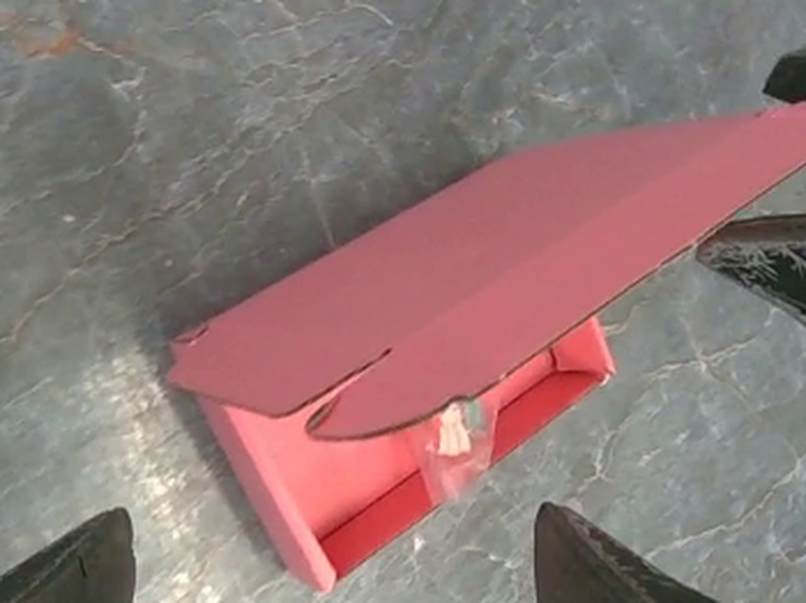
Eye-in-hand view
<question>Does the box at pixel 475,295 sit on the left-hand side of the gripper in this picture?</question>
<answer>Nope</answer>
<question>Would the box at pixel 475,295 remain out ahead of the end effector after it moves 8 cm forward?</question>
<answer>Nope</answer>
